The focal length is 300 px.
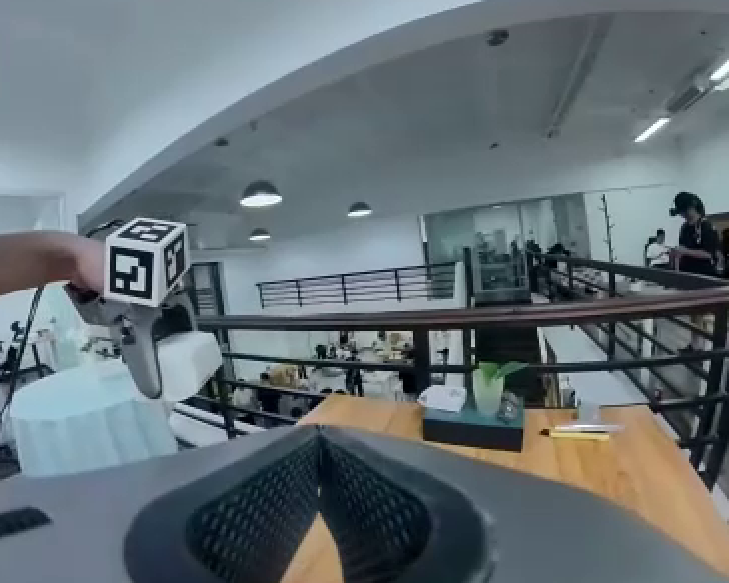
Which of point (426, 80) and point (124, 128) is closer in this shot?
point (124, 128)

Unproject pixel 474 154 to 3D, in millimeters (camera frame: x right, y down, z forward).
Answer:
(2073, -2499, 5204)

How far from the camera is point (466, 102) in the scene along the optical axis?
3864mm

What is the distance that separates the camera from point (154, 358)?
11.65 inches

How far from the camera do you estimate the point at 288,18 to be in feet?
3.827

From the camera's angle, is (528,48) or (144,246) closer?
(144,246)

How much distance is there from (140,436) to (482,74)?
187.44 inches

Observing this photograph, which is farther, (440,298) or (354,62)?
(440,298)

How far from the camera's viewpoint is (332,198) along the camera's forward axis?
6216 mm

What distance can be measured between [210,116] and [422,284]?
17.225ft

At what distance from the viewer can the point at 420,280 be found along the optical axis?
6196 mm

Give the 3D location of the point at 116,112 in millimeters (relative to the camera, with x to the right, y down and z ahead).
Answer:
(-2126, -1575, 1865)

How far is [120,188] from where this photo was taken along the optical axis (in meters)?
2.011

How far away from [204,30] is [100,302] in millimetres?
2138

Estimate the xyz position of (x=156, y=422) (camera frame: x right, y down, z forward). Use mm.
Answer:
(-957, 631, 1159)

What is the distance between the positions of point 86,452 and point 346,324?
1.293 meters

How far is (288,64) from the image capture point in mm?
1200

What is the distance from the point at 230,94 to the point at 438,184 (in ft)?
15.728

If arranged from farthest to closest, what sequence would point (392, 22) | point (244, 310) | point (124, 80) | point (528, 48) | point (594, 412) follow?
point (244, 310) → point (528, 48) → point (124, 80) → point (392, 22) → point (594, 412)

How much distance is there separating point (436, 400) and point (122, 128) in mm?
2921

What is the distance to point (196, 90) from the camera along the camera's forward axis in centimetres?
144.9

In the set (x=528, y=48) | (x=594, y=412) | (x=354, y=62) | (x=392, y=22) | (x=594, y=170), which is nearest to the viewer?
(x=594, y=412)

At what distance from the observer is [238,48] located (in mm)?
1301
